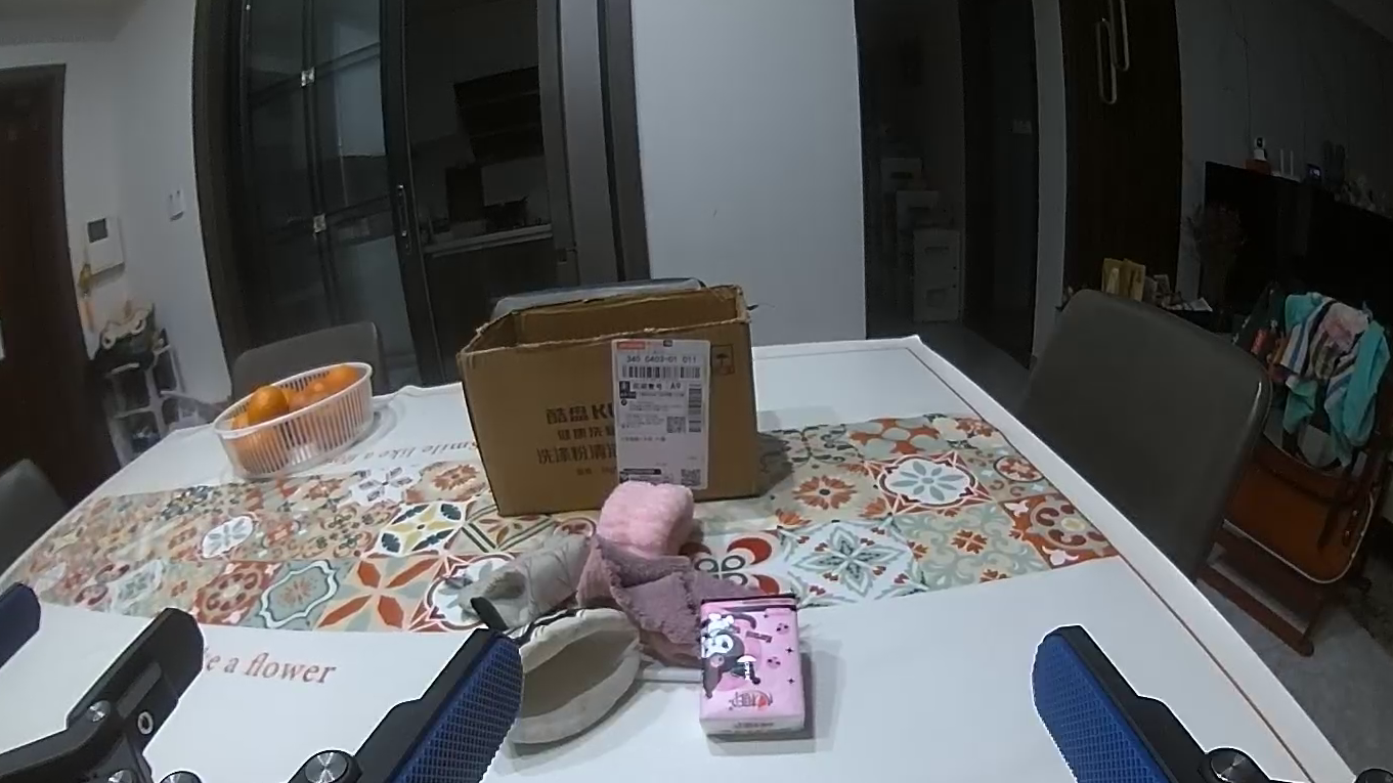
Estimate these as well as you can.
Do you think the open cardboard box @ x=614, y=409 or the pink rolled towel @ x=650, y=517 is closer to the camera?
pink rolled towel
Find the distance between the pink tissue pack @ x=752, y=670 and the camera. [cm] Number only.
29.8
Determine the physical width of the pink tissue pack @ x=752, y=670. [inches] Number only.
2.0
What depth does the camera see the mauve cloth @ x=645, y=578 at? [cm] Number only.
36.6
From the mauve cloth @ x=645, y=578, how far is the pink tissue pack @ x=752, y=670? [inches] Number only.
4.0
